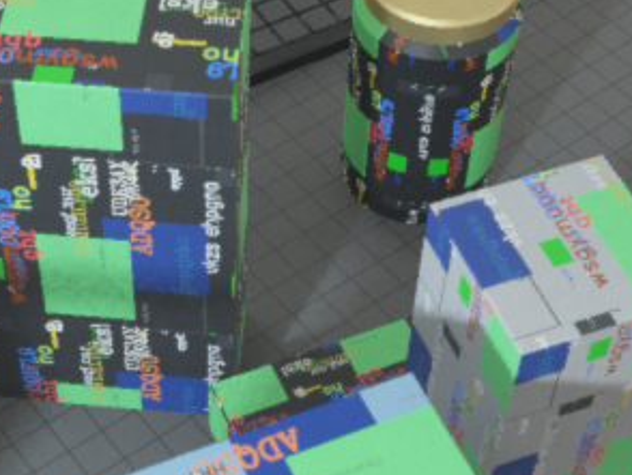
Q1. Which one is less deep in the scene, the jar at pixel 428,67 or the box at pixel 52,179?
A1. The box.

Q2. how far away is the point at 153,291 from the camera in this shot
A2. 669 mm.

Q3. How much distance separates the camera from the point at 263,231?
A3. 817 mm.

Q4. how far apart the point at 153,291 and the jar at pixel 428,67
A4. 172 mm.

